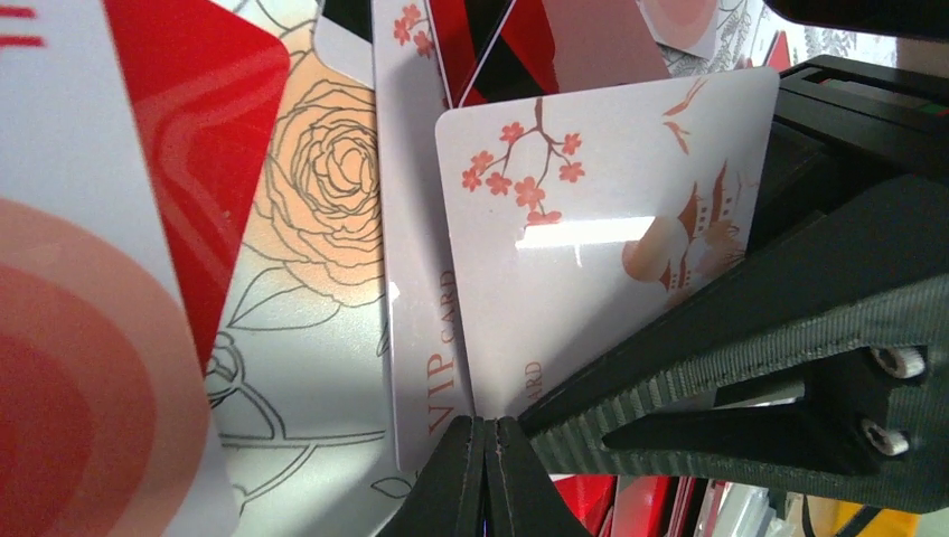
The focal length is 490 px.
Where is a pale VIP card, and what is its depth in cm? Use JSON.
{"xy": [426, 352], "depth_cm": 8.7}
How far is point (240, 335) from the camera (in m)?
0.064
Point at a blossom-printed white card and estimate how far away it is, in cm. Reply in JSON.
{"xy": [601, 178], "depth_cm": 7.8}
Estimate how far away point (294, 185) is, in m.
0.066
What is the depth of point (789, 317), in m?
0.072
